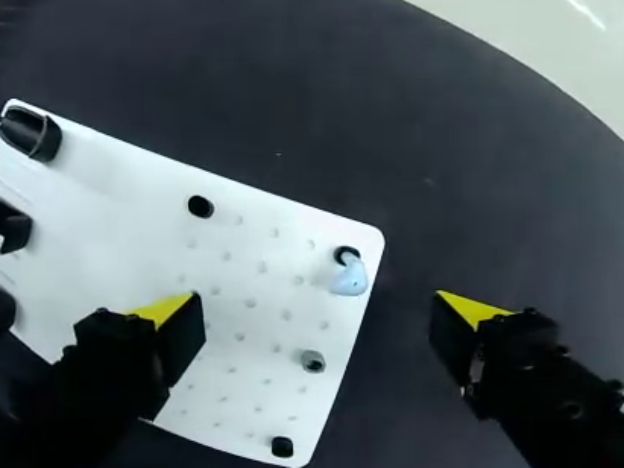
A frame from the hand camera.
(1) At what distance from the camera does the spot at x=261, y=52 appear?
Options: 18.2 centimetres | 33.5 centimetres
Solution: 18.2 centimetres
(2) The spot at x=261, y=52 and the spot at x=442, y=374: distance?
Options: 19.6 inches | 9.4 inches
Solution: 9.4 inches
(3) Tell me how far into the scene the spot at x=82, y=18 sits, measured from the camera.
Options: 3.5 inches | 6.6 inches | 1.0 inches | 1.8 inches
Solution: 6.6 inches
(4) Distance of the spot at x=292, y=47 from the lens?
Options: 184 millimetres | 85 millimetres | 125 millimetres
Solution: 184 millimetres
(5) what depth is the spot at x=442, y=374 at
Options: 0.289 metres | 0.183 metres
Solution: 0.183 metres
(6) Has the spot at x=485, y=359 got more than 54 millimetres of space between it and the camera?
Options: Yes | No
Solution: Yes
